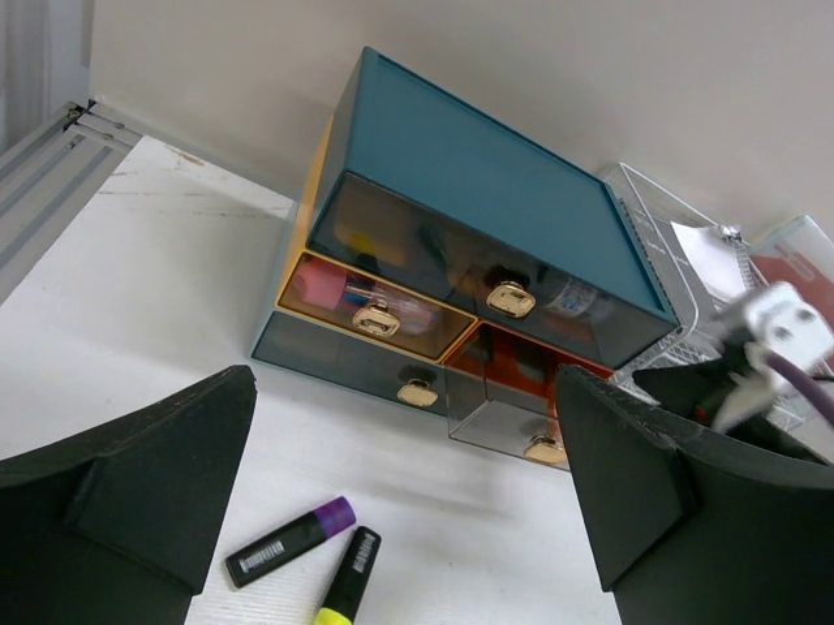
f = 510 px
Input: Which horizontal direction should the purple-capped black marker @ (291, 541) be moved so that it is in the centre of the image, not off to one side?
Output: right
Input: Considering only the vertical axis of the image, is the gold handle @ (372, 318) down or up from the purple-capped black marker @ (291, 541)?
Output: up
Input: Quick check: is the purple-capped black marker @ (291, 541) less than 1 cm wide?
Output: no
